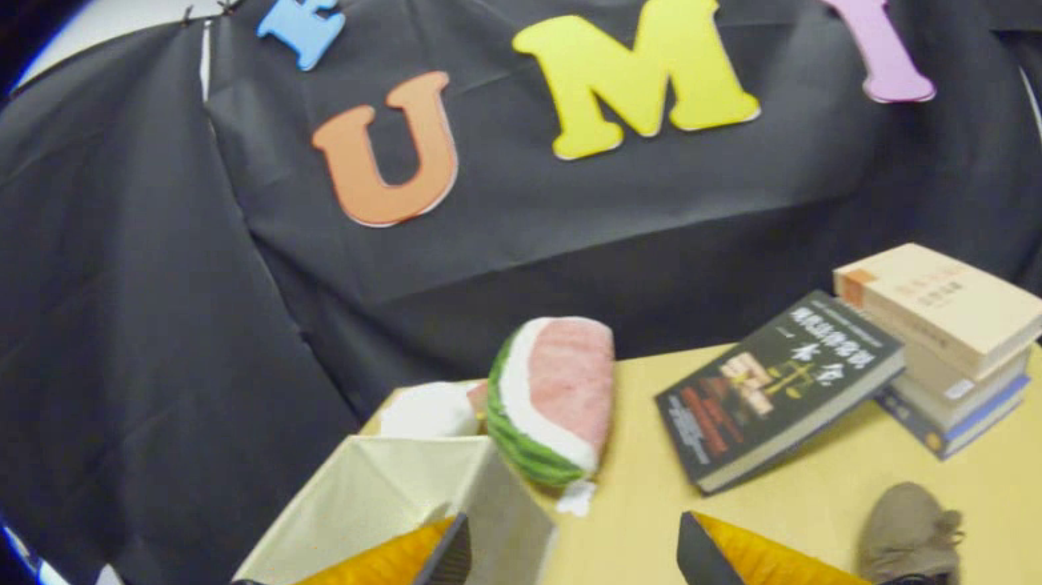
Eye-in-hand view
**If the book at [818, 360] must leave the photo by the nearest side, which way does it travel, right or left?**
right

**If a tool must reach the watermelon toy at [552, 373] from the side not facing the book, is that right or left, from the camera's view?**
left

